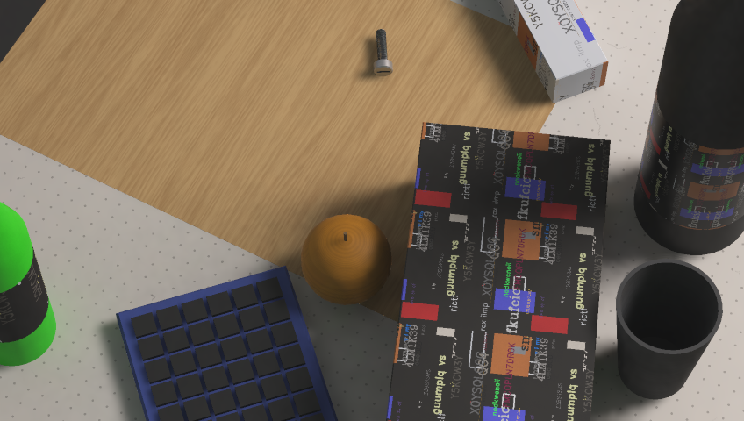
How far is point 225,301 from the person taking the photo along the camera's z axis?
153.5 centimetres

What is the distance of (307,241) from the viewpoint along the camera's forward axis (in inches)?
60.02

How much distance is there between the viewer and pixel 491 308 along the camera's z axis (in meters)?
1.456

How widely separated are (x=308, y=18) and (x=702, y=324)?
41.7 cm

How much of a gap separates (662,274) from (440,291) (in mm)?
156

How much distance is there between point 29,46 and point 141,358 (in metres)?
0.298

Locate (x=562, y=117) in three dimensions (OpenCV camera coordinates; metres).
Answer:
(0.148, -0.072, 1.630)

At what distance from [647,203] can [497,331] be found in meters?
0.179

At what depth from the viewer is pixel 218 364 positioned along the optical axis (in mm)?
1514

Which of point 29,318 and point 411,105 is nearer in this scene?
point 29,318

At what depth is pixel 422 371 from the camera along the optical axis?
1.433 metres

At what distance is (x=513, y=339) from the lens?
1444 mm

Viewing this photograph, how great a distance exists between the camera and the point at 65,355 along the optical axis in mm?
1534

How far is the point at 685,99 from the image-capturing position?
1.404 metres

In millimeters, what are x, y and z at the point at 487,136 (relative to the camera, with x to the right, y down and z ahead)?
(84, -54, 1523)
